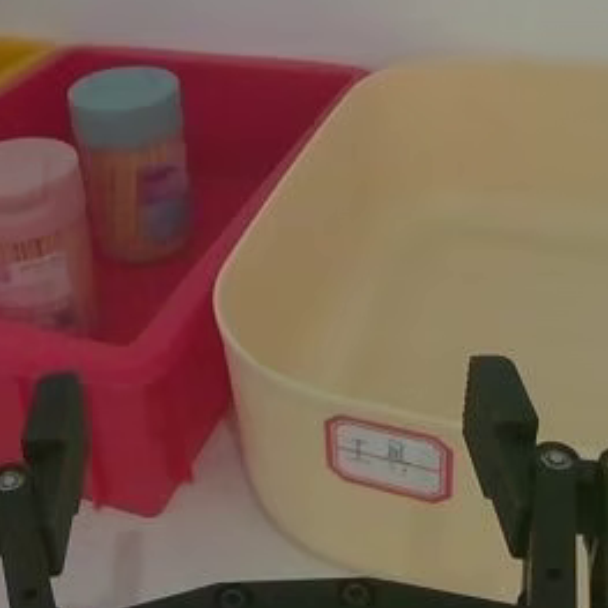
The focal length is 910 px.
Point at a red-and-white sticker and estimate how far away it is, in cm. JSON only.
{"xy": [387, 458], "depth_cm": 22.6}
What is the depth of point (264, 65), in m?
0.448
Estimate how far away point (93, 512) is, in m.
0.296
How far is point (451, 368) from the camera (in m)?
0.346
